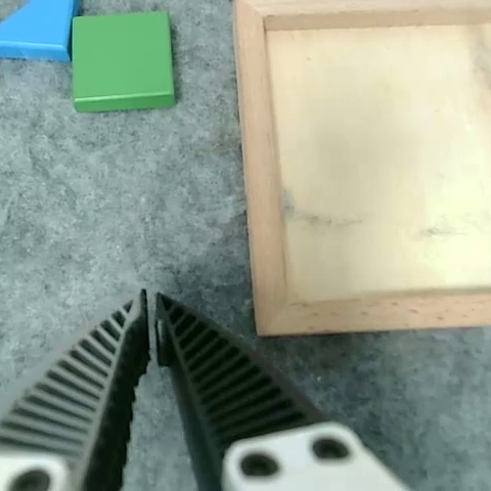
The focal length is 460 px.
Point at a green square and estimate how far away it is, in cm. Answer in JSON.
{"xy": [122, 50], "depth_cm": 14.2}
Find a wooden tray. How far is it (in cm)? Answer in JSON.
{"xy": [384, 106], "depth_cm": 14.6}
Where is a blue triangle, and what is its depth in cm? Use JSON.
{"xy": [36, 33], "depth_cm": 14.4}
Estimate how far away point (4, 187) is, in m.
0.14
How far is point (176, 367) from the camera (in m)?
0.10
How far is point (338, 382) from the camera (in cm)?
13.2
